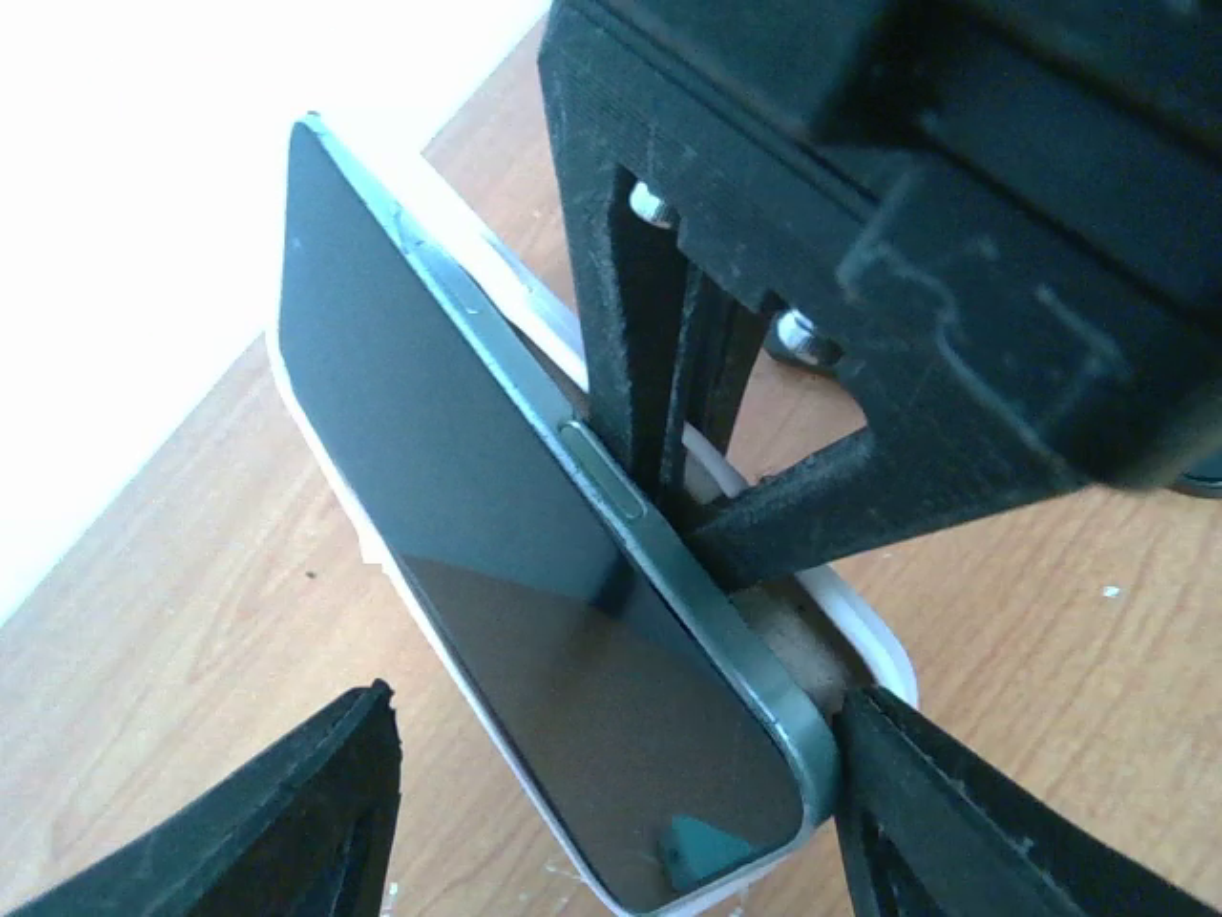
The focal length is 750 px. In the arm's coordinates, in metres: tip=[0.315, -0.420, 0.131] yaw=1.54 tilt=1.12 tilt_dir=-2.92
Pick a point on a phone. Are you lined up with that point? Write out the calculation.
Phone: at (659, 736)
Where the gripper would land if it went straight down: (655, 756)
Error right in the image ≈ 0.001 m
Error up in the image ≈ 0.003 m
Image right, in the arm's axes = (cos(yaw), sin(yaw)) = (cos(1.54), sin(1.54)) = (0.031, 1.000)
Image up, in the arm's axes = (-sin(yaw), cos(yaw)) = (-1.000, 0.031)
Move = error right · image right + error up · image up = 0.001 · (0.031, 1.000) + 0.003 · (-1.000, 0.031) = (-0.003, 0.001) m
New position = tip + move = (0.315, -0.420) + (-0.003, 0.001) = (0.312, -0.419) m
Distance to move = √((-0.003)² + 0.001²) = 0.003 m
Lined up (within 0.02 m)? 0.003 < 0.02, so yes
